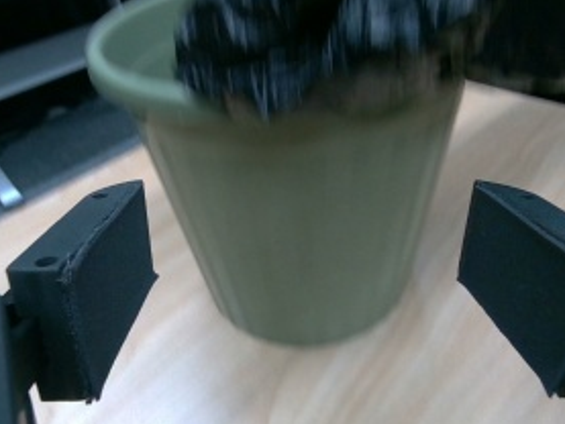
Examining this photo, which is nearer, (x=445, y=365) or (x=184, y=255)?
(x=445, y=365)

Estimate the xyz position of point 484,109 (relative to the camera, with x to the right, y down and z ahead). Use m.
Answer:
(0.246, -0.125, 0.543)

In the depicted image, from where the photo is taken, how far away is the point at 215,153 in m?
0.196

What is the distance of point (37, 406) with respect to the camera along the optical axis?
288mm

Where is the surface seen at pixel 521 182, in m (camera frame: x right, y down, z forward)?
(0.232, -0.029, 0.432)

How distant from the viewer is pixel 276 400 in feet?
0.913

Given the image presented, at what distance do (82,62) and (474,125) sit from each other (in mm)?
1824

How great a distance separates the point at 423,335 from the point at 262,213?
0.165 metres

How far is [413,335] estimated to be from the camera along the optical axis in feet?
1.011

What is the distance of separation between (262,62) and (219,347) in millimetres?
224

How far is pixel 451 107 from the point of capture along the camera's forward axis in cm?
21.4

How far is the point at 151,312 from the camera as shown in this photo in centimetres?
34.2

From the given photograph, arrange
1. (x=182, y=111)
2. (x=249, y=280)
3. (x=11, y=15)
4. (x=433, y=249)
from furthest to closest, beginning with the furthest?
(x=11, y=15) > (x=433, y=249) > (x=249, y=280) > (x=182, y=111)

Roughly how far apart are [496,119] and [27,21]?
6.443ft

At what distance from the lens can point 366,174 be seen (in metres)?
0.204

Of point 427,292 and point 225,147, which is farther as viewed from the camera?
point 427,292

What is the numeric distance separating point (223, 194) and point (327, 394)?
152 millimetres

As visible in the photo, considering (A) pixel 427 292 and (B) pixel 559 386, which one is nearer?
(B) pixel 559 386

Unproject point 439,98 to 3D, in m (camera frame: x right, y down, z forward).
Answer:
(0.069, -0.049, 0.195)

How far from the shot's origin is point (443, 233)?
15.18 inches

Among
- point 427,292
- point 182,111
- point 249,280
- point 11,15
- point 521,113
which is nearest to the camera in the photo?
point 182,111

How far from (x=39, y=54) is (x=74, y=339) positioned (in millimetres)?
2095

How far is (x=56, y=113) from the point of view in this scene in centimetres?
209.9
